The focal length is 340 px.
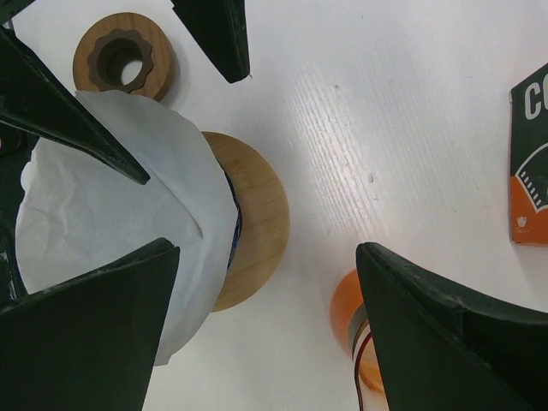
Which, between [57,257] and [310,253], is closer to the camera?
[57,257]

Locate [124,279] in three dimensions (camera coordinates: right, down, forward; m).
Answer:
(-0.042, 0.022, 0.096)

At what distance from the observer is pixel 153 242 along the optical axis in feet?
0.429

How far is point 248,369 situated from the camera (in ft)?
0.995

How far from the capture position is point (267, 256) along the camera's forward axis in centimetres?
21.2

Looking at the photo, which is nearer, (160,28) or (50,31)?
(160,28)

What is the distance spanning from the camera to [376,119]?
30.0cm

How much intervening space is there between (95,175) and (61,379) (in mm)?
107

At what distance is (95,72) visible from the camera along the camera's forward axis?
315 mm

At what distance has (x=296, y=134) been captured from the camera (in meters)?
0.310

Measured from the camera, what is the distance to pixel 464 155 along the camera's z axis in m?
0.288

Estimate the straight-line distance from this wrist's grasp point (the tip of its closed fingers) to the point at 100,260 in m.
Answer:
0.079

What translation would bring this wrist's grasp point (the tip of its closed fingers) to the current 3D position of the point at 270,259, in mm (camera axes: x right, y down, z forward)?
(1, 17, 63)

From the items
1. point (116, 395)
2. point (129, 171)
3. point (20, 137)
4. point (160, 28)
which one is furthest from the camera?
point (20, 137)

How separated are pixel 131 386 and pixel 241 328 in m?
0.214

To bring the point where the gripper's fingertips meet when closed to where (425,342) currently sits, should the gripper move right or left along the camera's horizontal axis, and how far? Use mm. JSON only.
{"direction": "right", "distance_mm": 41}

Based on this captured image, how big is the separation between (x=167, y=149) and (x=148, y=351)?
8.0 cm

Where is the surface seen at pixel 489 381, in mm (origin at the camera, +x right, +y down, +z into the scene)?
(40, 33, 61)

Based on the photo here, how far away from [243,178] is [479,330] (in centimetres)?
17.0

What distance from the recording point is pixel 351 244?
29.7 cm

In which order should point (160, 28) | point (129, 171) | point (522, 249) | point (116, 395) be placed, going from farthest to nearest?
1. point (160, 28)
2. point (522, 249)
3. point (129, 171)
4. point (116, 395)

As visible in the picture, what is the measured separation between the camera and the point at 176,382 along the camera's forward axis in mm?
313

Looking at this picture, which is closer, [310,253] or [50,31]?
[310,253]

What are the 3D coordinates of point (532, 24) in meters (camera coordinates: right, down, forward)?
(0.223, -0.153, 0.286)

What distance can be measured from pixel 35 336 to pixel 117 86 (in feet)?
0.999

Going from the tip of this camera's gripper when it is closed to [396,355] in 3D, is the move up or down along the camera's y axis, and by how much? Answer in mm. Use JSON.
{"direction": "down", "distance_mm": 29}

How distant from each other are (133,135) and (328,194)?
0.194m
